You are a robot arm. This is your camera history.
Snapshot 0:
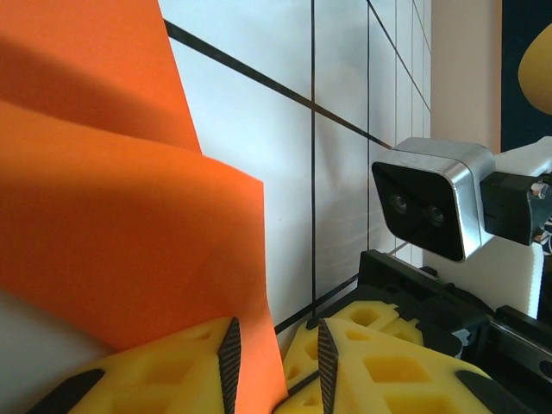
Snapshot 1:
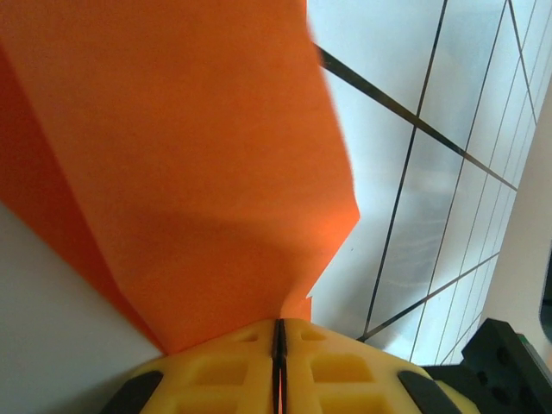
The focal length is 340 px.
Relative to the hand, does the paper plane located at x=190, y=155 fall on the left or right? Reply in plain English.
Left, judging by the image.
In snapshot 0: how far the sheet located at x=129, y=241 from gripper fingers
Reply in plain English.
4.7 centimetres from the fingertips.
